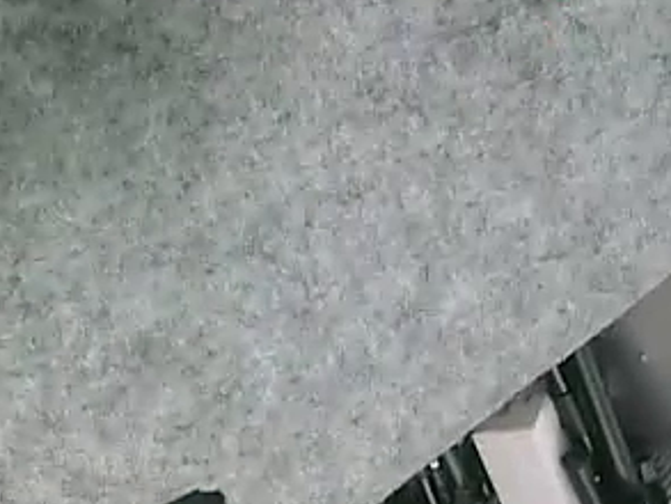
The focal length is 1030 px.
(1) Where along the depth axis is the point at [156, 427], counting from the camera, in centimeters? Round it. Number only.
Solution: 24
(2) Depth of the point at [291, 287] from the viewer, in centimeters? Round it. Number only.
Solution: 26
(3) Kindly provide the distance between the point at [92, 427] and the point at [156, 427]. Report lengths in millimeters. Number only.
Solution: 16
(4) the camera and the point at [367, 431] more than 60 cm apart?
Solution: no
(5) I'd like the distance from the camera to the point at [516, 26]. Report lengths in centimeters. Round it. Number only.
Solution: 30
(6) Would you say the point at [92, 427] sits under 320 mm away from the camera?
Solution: yes
